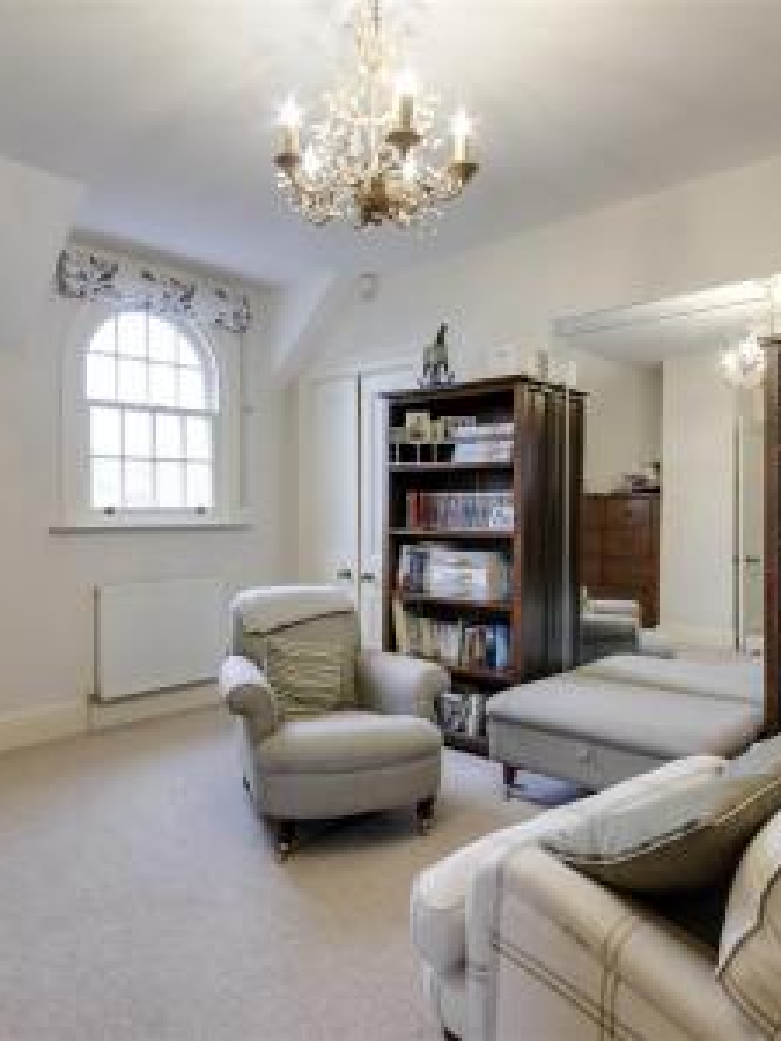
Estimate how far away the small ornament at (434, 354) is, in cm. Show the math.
Opposite edges: (440, 323), (440, 386)
Actual size ~ 32.4 cm
Apparent size = 386 - 323 = 63 px
Focal length ~ 770 px
Depth = focal length * actual size / apparent size = 770 * 32.4 / 63 = 396.0 cm
